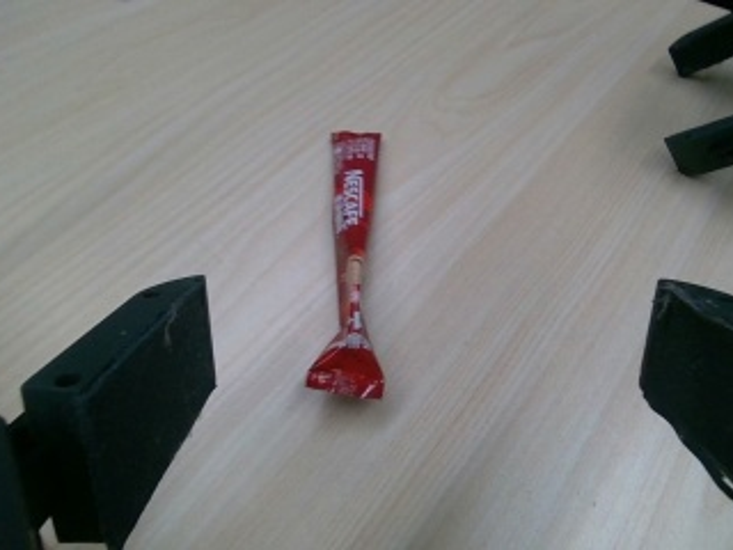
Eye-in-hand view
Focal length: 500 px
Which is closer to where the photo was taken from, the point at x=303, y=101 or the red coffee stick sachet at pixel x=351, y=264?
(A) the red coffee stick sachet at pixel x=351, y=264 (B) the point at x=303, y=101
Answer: (A) the red coffee stick sachet at pixel x=351, y=264
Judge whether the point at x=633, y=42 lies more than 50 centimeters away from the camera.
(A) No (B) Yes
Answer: (A) No
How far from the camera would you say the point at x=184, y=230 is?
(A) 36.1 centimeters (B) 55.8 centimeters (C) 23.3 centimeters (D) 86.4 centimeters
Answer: (C) 23.3 centimeters
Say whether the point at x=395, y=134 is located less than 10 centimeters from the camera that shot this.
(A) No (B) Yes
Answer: (A) No
